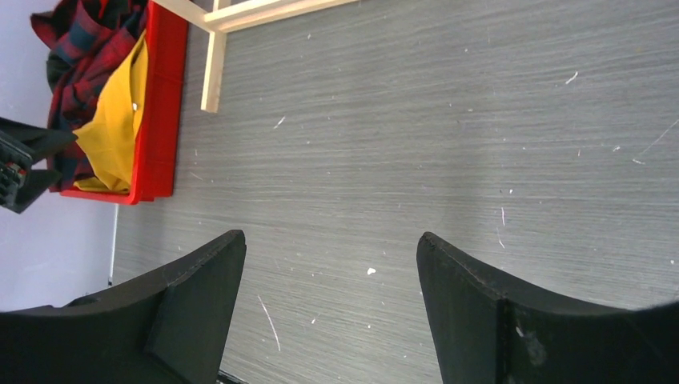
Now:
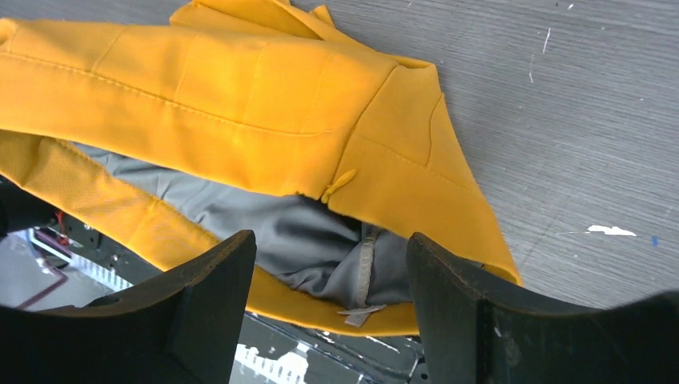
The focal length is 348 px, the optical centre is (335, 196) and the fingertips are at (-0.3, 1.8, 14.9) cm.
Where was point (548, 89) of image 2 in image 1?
[518, 251]
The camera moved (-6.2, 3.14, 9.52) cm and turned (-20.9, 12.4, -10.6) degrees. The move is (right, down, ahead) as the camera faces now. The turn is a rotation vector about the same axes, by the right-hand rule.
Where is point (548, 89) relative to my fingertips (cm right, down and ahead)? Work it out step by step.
In image 1: (518, 251)
Lens distortion: small
With the camera's turn undone = (518, 251) rotated by (20.9, -12.4, 10.6) degrees = (429, 147)
Parallax in x = 429 - 548 = -119 px
Pixels from centre = 429 - 335 = 94 px
Depth = (focal length * move right - pixels from centre * move ahead) / parallax = (348 * (-6.2) - 94 * 9.52) / (-119) = (-2157.6 - 894.88) / (-119) = -3052.48 / (-119) = 25.7 cm
Right of the camera ≈ 16.0 cm
Down from the camera ≈ -8.0 cm
Offset = (right, down, depth) - fingertips = (16.0, -8.0, 25.7) - (-0.3, 1.8, 14.9) = (16.3, -9.8, 10.8) cm
Between the fingers? no
